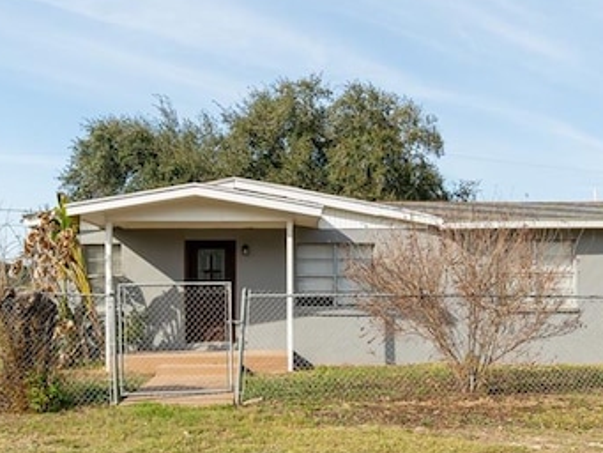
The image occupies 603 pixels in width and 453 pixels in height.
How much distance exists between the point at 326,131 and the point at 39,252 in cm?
1860

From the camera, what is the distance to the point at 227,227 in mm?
13508

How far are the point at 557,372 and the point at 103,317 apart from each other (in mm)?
8711

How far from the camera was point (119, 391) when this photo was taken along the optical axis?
9.15 meters

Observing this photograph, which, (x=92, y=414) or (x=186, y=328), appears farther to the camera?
(x=186, y=328)

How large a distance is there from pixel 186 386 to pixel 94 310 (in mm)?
4445

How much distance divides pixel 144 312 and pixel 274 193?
374 cm

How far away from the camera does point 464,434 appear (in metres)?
7.16

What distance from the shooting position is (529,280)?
353 inches

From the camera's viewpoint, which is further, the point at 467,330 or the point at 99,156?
the point at 99,156

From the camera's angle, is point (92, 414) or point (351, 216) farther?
point (351, 216)

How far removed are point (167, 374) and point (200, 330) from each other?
2985mm

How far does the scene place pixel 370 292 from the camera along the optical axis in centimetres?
966

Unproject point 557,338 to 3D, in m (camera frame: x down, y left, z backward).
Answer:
(2.18, -4.97, -13.29)

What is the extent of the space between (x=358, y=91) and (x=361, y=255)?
1929 centimetres

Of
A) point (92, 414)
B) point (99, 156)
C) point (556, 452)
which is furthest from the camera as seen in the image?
point (99, 156)

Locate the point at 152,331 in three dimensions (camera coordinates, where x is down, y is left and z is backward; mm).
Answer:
(2120, 2979, -13959)

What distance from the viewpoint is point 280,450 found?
21.3ft

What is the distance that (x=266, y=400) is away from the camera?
29.7 feet

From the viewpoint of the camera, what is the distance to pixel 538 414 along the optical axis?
8.13m

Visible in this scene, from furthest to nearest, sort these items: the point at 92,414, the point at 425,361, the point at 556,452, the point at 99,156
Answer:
the point at 99,156, the point at 425,361, the point at 92,414, the point at 556,452

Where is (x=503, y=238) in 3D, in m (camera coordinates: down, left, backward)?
(0.16, -2.66, -9.16)

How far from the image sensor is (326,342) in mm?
13450
